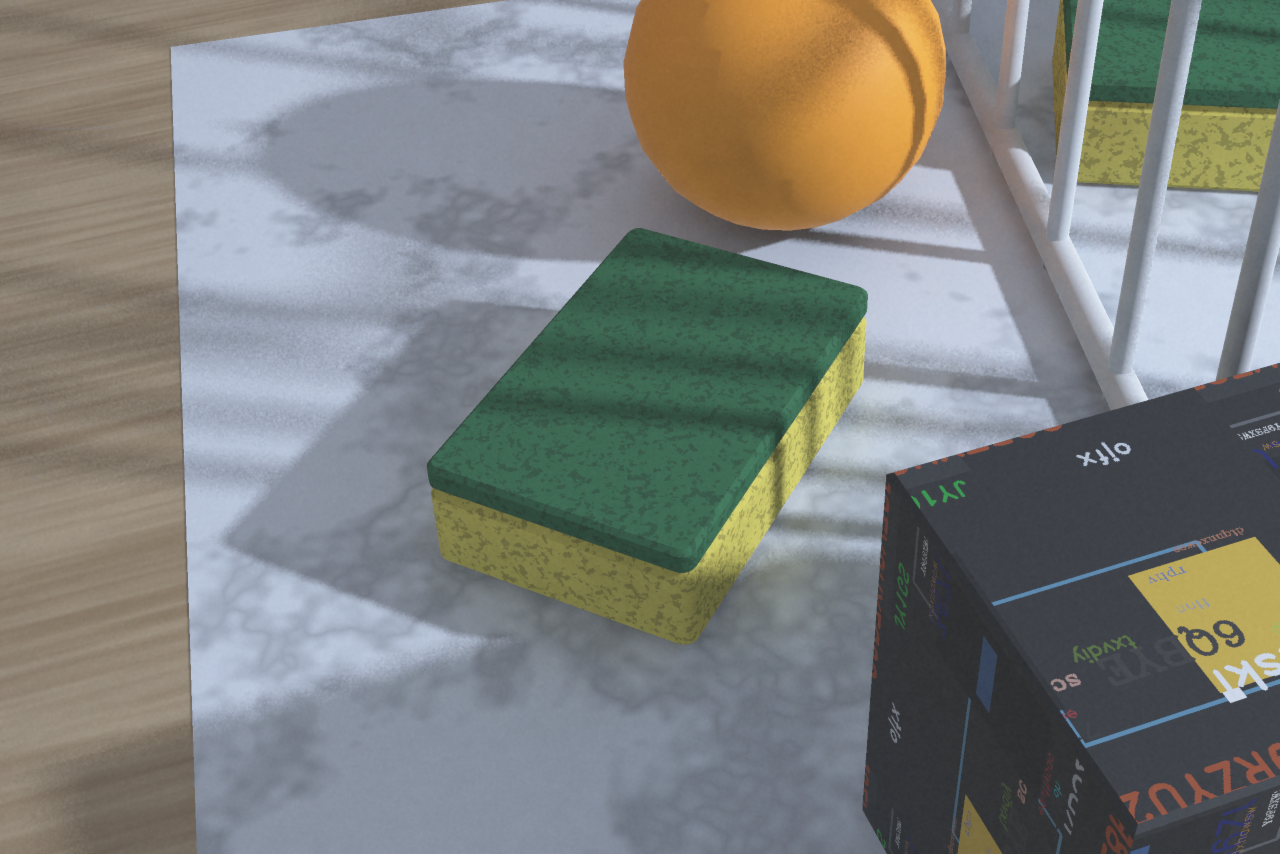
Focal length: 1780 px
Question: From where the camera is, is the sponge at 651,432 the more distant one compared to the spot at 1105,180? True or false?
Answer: false

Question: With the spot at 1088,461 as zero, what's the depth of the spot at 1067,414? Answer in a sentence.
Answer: The spot at 1067,414 is more remote from the camera than the spot at 1088,461 by 12.8 centimetres.

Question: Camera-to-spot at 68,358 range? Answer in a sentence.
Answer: Looking through the camera, the spot at 68,358 is about 40.7 centimetres away.

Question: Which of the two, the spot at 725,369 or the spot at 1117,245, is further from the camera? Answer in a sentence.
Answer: For the spot at 725,369 versus the spot at 1117,245, the deeper object is the spot at 1117,245.

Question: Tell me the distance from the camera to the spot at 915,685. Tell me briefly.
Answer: The scene depth at the spot at 915,685 is 26.3 centimetres.

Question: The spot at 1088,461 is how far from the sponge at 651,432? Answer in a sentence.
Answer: The segment joining the sponge at 651,432 and the spot at 1088,461 has a length of 10.8 centimetres.

